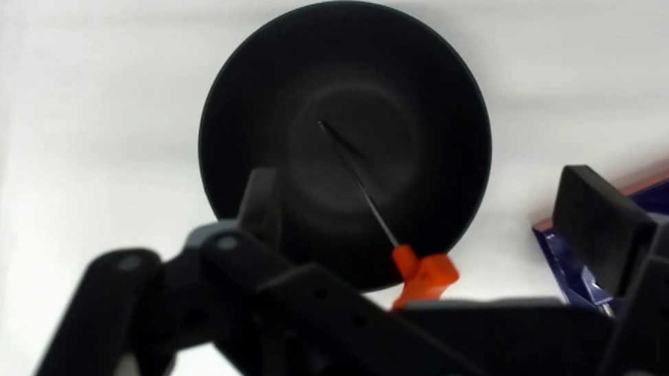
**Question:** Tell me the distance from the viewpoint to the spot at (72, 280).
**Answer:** About 0.411 m.

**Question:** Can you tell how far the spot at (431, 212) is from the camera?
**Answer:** About 0.331 m.

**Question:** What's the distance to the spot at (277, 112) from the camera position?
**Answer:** About 0.358 m.

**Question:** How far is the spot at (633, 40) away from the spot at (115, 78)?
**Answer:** About 0.385 m.

